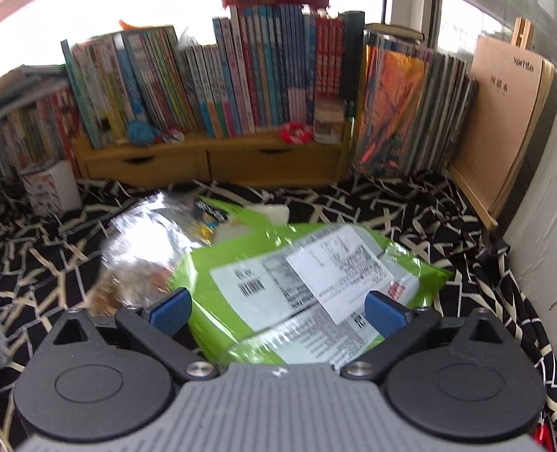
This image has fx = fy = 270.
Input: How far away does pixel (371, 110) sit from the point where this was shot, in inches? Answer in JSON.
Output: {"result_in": 15.5}
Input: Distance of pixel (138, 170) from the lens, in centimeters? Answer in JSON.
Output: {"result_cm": 44.4}
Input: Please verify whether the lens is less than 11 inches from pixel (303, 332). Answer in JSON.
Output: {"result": true}
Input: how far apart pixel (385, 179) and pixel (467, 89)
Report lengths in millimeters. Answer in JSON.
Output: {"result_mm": 233}
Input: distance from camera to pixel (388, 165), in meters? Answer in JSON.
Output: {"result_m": 0.454}
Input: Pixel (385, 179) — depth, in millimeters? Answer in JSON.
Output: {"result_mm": 468}
